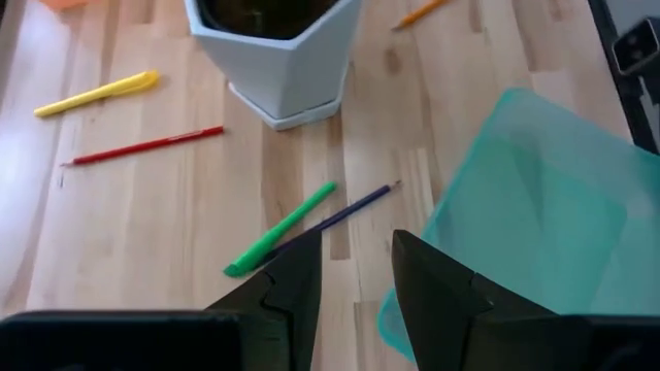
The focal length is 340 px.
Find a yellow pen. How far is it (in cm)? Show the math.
Pixel: (96, 93)
Opposite edges: (35, 114), (158, 77)
Span in pixels = √((158 - 35)² + (114 - 77)²) = 128 px
Physical span ≈ 13.8 cm
Depth = focal length · physical span / span in pixels = 340 · 13.8 / 128 = 36.7 cm
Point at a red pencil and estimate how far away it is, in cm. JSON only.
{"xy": [143, 145], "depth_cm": 35.5}
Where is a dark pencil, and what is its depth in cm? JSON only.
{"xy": [345, 210], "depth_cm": 33.7}
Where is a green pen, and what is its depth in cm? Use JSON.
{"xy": [281, 229], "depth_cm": 32.7}
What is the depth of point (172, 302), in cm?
31.3
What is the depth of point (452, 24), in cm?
40.4
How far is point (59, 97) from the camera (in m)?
0.375
